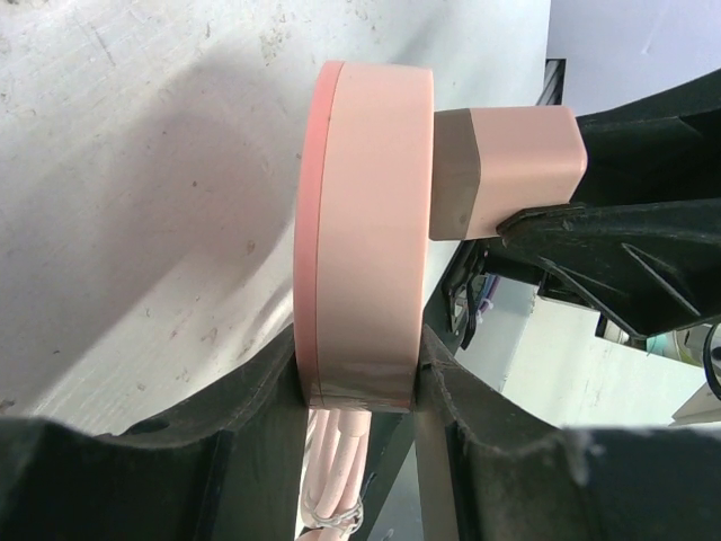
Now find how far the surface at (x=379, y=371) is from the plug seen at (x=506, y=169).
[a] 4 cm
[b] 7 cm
[b] 7 cm
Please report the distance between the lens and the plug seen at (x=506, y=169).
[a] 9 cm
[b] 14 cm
[b] 14 cm
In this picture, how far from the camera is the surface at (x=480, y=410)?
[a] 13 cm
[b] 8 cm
[b] 8 cm
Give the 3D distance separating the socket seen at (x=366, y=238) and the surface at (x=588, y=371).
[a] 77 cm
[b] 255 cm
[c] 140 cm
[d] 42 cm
[b] 255 cm
